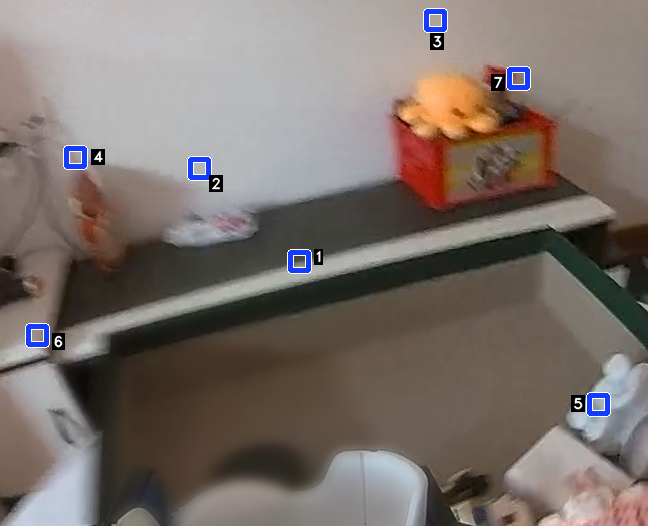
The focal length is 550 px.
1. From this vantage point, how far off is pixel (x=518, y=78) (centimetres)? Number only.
130.3
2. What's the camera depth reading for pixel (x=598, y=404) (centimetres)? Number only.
23.0
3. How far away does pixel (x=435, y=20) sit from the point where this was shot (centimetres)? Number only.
117.5
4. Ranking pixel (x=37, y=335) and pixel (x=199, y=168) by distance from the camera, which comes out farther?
pixel (x=199, y=168)
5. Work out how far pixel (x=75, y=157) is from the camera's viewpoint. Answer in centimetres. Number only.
108.2
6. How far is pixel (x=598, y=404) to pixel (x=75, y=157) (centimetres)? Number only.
111.4
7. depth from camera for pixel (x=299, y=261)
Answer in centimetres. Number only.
104.2
